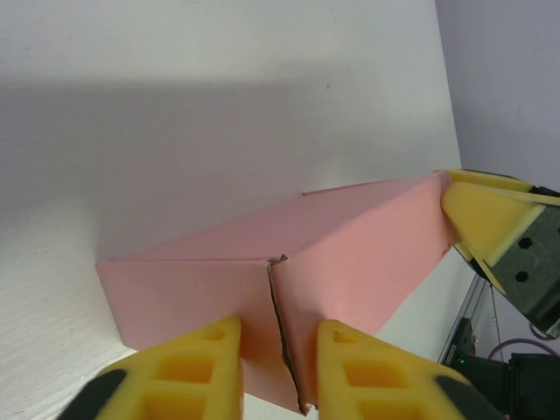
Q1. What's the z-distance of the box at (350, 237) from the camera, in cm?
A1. 10.5

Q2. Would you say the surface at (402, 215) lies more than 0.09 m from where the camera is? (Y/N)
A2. Y

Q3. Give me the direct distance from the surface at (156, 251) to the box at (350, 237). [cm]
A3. 8.1

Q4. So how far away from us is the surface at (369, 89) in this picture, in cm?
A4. 33.5

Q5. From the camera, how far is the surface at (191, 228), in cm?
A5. 17.6

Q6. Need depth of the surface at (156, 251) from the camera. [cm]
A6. 14.1

